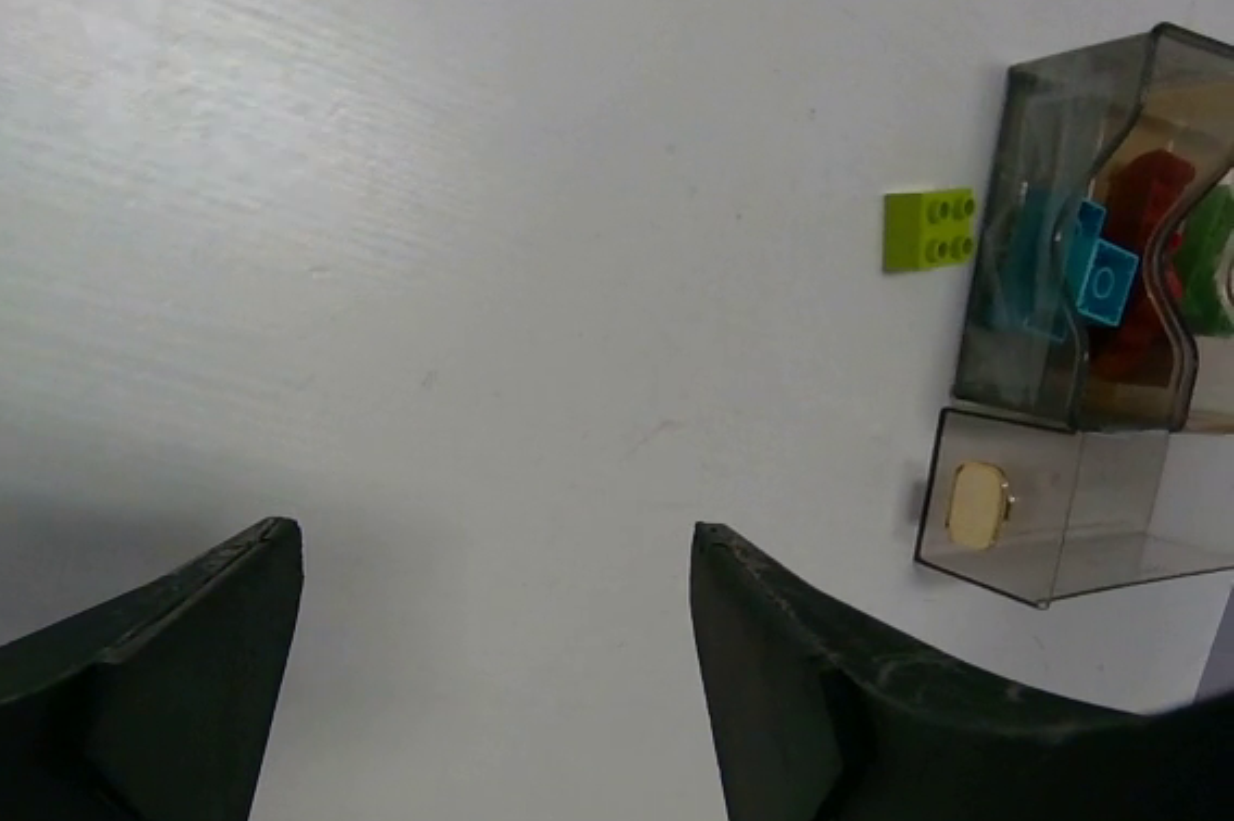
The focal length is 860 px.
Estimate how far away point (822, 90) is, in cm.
33.2
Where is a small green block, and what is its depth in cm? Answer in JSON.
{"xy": [926, 235], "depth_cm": 35.0}
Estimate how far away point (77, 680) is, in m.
0.08
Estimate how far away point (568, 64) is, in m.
0.28
